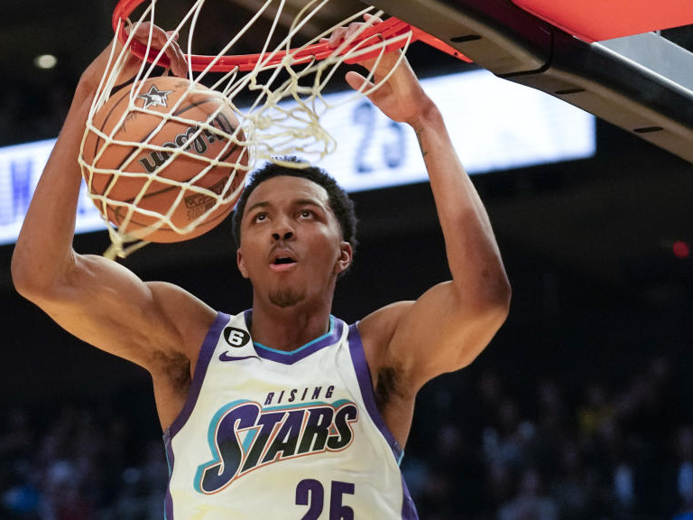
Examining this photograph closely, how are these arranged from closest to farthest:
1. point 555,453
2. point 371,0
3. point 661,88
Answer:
point 371,0
point 661,88
point 555,453

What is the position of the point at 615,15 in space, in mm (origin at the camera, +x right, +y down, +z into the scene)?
(532, -482, 5541)

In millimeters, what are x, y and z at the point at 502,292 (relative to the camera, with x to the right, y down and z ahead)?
(342, 70, 6144)

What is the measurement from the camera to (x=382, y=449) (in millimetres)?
6357

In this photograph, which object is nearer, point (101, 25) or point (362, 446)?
point (362, 446)

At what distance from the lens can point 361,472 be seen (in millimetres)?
6238

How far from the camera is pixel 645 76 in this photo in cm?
602

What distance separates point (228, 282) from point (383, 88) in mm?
21375

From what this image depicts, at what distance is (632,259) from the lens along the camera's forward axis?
25.0 meters

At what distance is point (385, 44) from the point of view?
602 cm

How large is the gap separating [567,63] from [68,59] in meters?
23.4

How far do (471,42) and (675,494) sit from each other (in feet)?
45.4

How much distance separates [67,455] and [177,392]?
57.3 feet

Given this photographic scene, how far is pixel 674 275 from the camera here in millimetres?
23320

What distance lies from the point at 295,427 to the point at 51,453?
58.9ft

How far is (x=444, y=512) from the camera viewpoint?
19837mm

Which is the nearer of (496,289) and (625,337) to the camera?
(496,289)

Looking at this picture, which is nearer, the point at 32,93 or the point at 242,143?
the point at 242,143

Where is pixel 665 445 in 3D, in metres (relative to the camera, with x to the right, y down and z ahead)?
(2.23, 1.30, 19.61)

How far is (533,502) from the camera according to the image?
19193mm

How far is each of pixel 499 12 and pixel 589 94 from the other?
22.2 inches

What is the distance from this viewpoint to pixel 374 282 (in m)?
27.4

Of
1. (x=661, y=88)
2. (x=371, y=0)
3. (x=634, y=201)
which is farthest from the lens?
(x=634, y=201)
